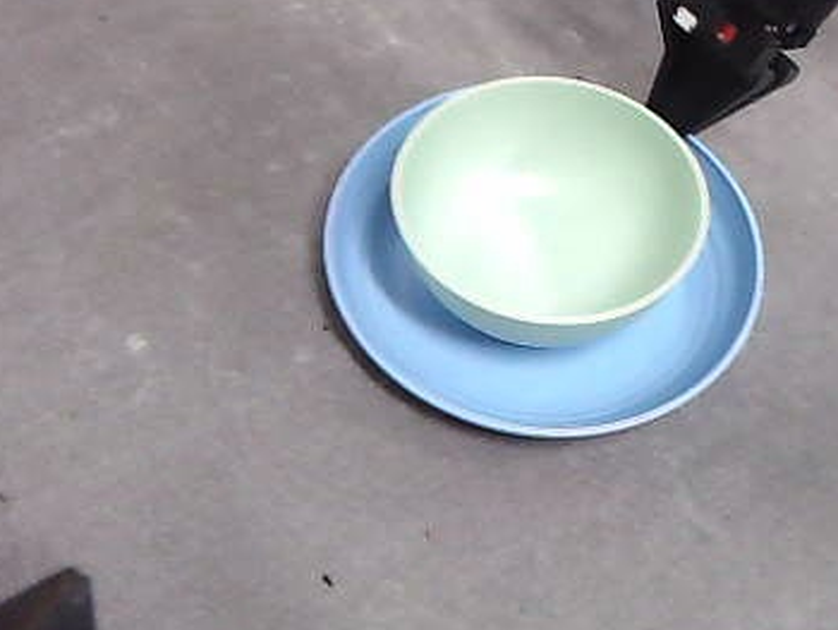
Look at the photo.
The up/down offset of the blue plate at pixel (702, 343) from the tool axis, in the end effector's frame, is 11 centimeters down.
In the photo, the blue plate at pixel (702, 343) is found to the right of the gripper.
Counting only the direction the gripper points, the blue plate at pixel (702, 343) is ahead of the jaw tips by 36 centimeters.
